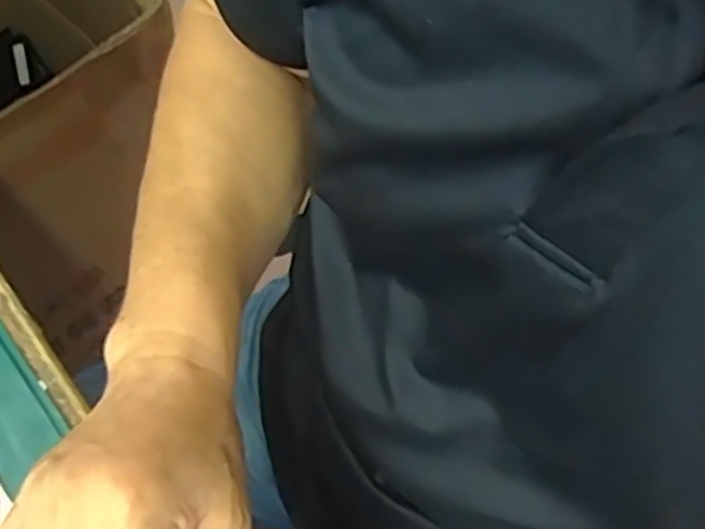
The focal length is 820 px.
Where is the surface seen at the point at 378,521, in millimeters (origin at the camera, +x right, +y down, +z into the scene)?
(14, 140, 441)

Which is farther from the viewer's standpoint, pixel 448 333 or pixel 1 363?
pixel 1 363

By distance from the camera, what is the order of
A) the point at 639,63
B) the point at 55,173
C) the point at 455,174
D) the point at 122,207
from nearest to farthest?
the point at 639,63
the point at 455,174
the point at 55,173
the point at 122,207

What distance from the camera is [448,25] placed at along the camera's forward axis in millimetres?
248

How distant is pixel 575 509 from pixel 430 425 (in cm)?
7.1

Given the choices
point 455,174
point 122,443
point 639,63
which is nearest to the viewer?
point 639,63

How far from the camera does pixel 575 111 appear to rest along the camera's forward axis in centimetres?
22.6

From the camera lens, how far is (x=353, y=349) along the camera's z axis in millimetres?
403

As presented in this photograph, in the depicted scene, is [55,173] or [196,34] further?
[55,173]

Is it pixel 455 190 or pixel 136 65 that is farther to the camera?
pixel 136 65

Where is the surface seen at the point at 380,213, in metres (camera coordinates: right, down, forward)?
(0.010, -0.020, 0.322)

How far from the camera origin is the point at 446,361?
350 millimetres

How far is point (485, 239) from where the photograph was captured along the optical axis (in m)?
0.276

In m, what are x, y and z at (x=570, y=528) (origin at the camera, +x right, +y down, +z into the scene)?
(0.090, 0.110, 0.342)

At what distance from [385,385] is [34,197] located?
1.757 ft

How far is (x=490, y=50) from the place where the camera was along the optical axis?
241mm

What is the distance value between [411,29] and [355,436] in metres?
0.230

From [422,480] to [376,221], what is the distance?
0.458 feet

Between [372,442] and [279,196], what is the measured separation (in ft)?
0.443

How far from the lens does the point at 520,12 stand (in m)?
0.229

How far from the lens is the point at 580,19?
217 millimetres

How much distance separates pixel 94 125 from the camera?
80.2 cm

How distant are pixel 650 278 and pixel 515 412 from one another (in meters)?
0.108
